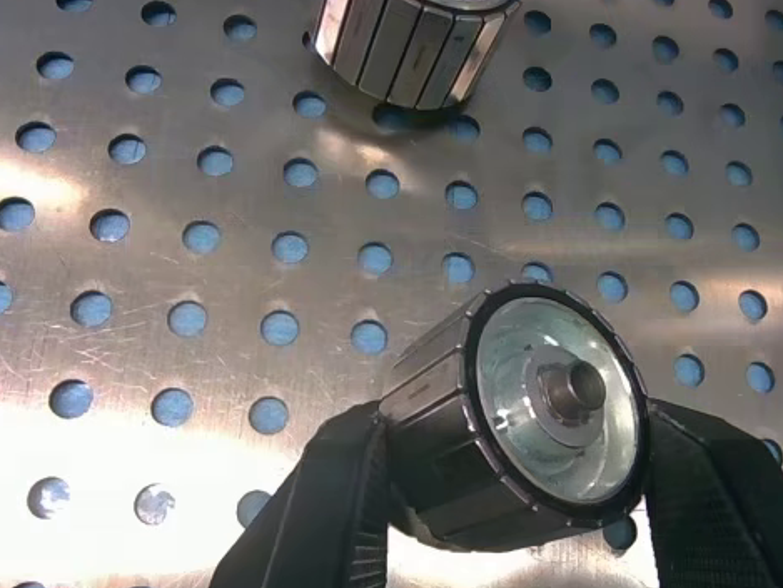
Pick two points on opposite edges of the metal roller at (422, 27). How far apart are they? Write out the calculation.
Actual size ≈ 4.0 cm
Opposite edges: (314, 27), (503, 27)
Apparent size = 503 - 314 = 189 px
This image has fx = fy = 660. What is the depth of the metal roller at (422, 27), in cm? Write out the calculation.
Depth = focal length * actual size / apparent size = 660 * 4.0 / 189 = 14.0 cm
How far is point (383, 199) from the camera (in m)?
0.147
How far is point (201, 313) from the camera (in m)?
0.129
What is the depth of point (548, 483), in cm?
8.3
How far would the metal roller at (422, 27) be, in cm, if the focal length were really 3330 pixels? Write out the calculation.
Depth = focal length * actual size / apparent size = 3330 * 4.0 / 189 = 70.5 cm
